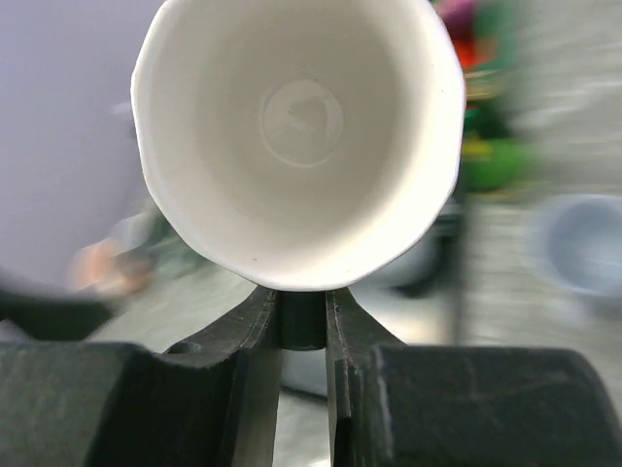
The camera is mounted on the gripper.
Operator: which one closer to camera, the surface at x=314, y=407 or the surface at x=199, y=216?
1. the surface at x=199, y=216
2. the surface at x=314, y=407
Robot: 1. the surface at x=199, y=216
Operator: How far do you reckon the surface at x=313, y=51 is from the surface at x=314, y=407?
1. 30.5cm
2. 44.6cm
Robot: 2. 44.6cm
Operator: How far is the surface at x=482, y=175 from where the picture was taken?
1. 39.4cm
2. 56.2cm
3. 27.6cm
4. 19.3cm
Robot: 1. 39.4cm
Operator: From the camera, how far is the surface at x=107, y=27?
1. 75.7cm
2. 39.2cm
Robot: 1. 75.7cm
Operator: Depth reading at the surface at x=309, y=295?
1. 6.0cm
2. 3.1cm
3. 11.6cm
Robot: 3. 11.6cm
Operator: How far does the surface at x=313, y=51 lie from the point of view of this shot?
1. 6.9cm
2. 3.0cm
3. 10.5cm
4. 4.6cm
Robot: 3. 10.5cm
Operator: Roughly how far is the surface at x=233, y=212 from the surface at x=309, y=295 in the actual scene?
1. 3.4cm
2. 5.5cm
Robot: 1. 3.4cm
